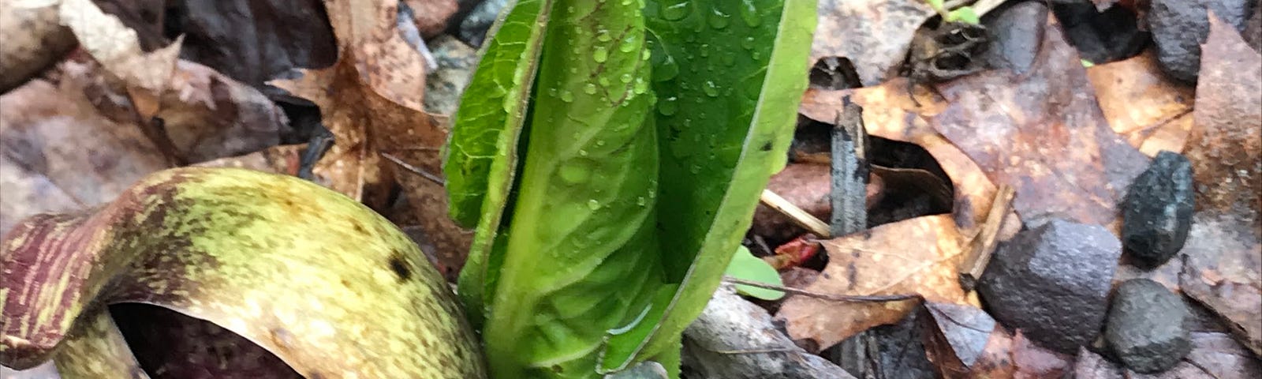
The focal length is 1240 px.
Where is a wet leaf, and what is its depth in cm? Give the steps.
Location: (877, 275)
Edge pixels: (786, 324), (963, 240)
Size in pixels = √((963 − 786)² + (324 − 240)²) = 196 px
Actual size ≈ 5.2 cm
Depth = focal length × actual size ÷ size in pixels = 1240 × 5.2 ÷ 196 = 32.9 cm
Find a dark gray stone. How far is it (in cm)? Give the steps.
Location: (1053, 282)
Edge pixels: (995, 317), (1121, 243)
Size in pixels = √((1121 − 995)² + (317 − 243)²) = 146 px
Actual size ≈ 3.8 cm
Depth = focal length × actual size ÷ size in pixels = 1240 × 3.8 ÷ 146 = 32.3 cm
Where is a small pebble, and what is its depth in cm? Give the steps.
Location: (1159, 210)
Edge pixels: (1144, 267), (1174, 153)
Size in pixels = √((1174 − 1144)² + (267 − 153)²) = 118 px
Actual size ≈ 3.2 cm
Depth = focal length × actual size ÷ size in pixels = 1240 × 3.2 ÷ 118 = 33.6 cm
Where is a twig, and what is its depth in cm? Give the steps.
Location: (822, 296)
Edge pixels: (723, 281), (918, 296)
Size in pixels = √((918 − 723)² + (296 − 281)²) = 196 px
Actual size ≈ 5.0 cm
Depth = focal length × actual size ÷ size in pixels = 1240 × 5.0 ÷ 196 = 31.6 cm
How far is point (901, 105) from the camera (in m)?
0.370
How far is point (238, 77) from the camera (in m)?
0.386
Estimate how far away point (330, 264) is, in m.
0.228
